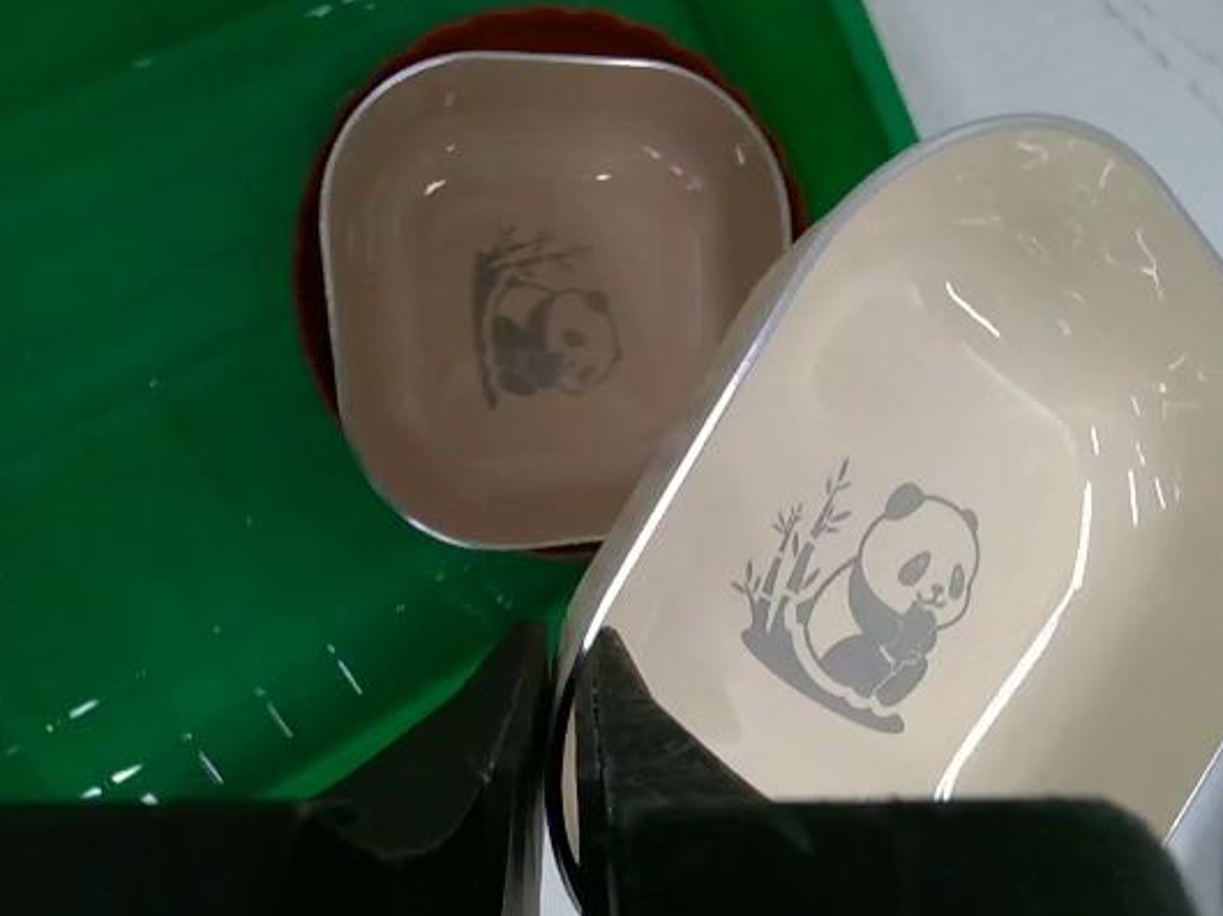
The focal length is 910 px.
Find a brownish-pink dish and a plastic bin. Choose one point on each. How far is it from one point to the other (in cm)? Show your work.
Brownish-pink dish: at (550, 224), depth ≈ 29.5 cm
Plastic bin: at (139, 587), depth ≈ 28.8 cm
Difference across the image ≈ 17.7 cm
Depth difference = 29.5 - 28.8 = 0.7 cm
Total distance = √(difference across the image² + depth difference²) = √(17.7² + 0.7²) = 17.7 cm
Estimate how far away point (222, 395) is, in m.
0.288
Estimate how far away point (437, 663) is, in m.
0.316
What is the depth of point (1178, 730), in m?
0.190
